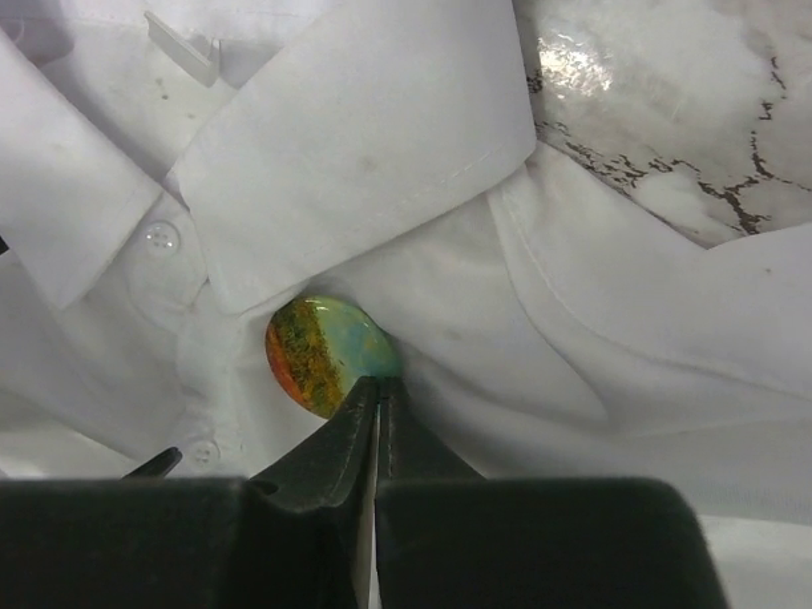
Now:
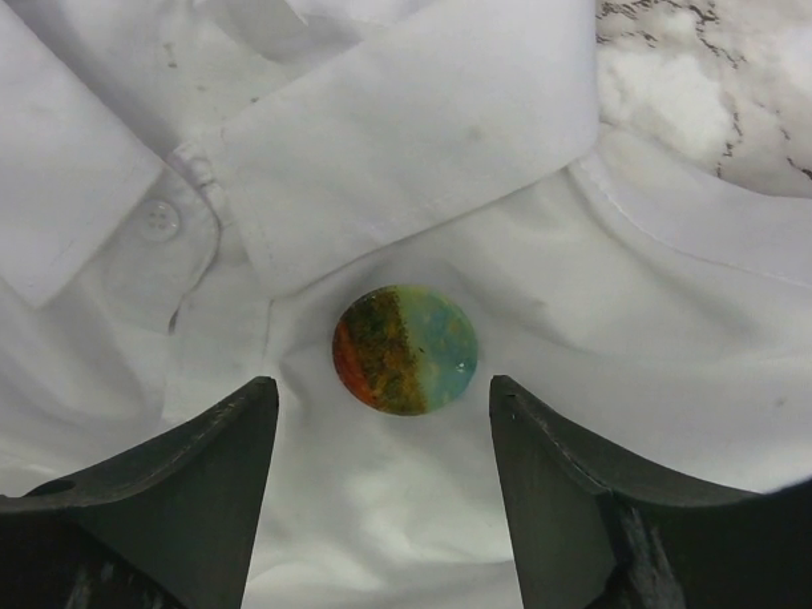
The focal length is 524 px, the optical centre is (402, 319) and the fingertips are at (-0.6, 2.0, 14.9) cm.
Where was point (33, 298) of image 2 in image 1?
[60, 302]
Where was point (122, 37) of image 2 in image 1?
[121, 77]
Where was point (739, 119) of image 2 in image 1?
[779, 64]
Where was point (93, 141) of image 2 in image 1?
[100, 171]
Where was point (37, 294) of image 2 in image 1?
[63, 299]
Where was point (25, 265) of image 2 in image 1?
[54, 274]
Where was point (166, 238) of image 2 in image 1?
[169, 255]
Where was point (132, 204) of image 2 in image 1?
[133, 224]
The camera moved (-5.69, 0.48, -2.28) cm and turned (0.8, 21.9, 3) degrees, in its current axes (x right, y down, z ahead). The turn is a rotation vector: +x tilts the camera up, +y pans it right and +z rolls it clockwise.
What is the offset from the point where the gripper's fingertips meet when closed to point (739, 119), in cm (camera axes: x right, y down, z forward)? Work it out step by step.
Same point in image 1: (779, 64)
Lens distortion: small
Without the rotation = (779, 64) rotated by (-0.8, -21.9, -3) degrees = (519, 102)
Disparity in x = 519 - 739 = -220 px
Pixels from centre = 519 - 402 = 117 px
Depth = (focal length × move right - pixels from centre × move ahead) / disparity = (524 × (-5.69) - 117 × (-2.28)) / (-220) = (-2981.56 - (-266.76)) / (-220) = -2714.8 / (-220) = 12.3 cm
Right of the camera = (x - centre x) × depth / focal length = (739 - 402) × 12.3 / 524 = 7.9 cm
Down from the camera = (y - centre y) × depth / focal length = (119 - 319) × 12.3 / 524 = -4.7 cm
From the fingertips = (right, down, depth) - fingertips = (7.9, -4.7, 12.3) - (-0.6, 2.0, 14.9) = (8.5, -6.7, -2.6) cm
Would closing now pinch that exact spot? no
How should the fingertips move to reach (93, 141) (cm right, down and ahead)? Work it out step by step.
Same point in image 1: (100, 171)
Lens distortion: small
Without the rotation = (100, 171) rotated by (-0.8, -21.9, -3) degrees = (-275, 150)
Disparity in x = -275 - 93 = -368 px
Pixels from centre = -275 - 402 = -677 px
Depth = (focal length × move right - pixels from centre × move ahead) / disparity = (524 × (-5.69) - (-677) × (-2.28)) / (-368) = (-2981.56 - 1543.56) / (-368) = -4525.12 / (-368) = 12.3 cm
Right of the camera = (x - centre x) × depth / focal length = (93 - 402) × 12.3 / 524 = -7.3 cm
Down from the camera = (y - centre y) × depth / focal length = (141 - 319) × 12.3 / 524 = -4.2 cm
From the fingertips = (right, down, depth) - fingertips = (-7.3, -4.2, 12.3) - (-0.6, 2.0, 14.9) = (-6.7, -6.2, -2.6) cm
Would closing now pinch that exact spot? no
